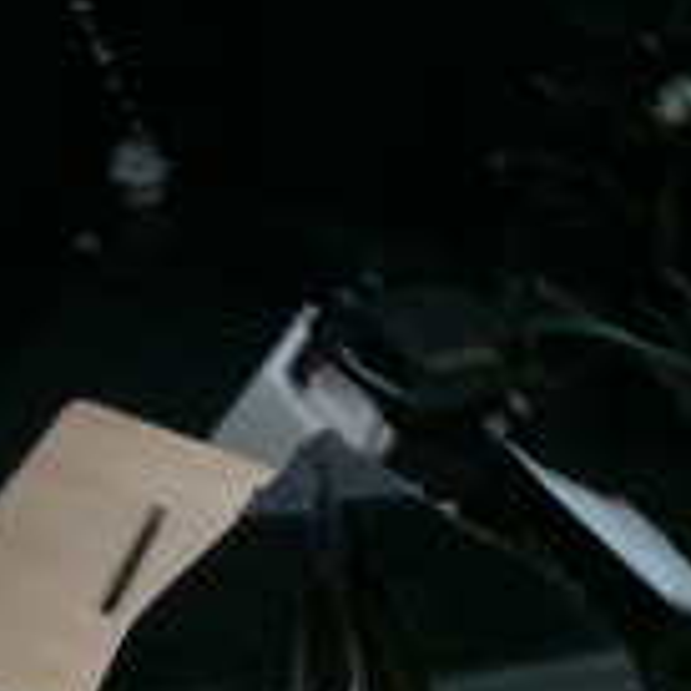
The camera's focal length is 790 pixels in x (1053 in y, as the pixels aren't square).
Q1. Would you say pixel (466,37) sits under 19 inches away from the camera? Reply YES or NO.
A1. NO

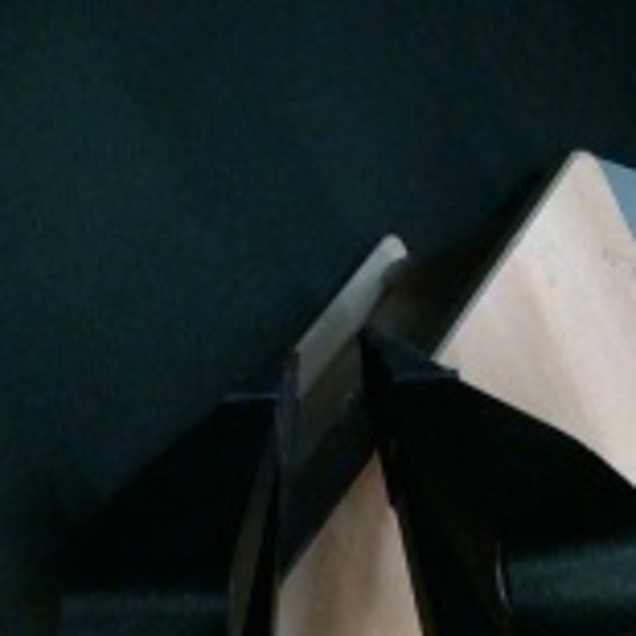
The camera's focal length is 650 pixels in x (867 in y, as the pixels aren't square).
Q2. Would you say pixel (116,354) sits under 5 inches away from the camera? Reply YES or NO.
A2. NO

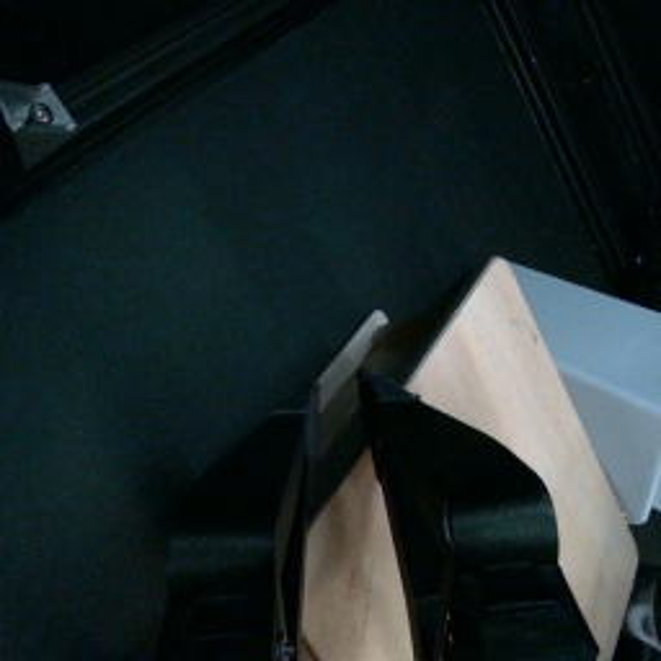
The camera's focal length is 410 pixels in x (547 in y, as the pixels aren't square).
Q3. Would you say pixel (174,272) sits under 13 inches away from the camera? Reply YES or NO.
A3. YES

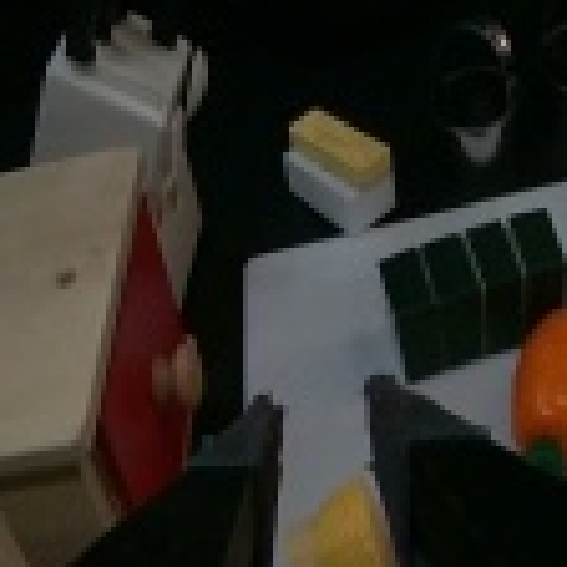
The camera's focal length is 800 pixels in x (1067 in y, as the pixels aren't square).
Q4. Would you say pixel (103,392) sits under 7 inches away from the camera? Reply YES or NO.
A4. NO

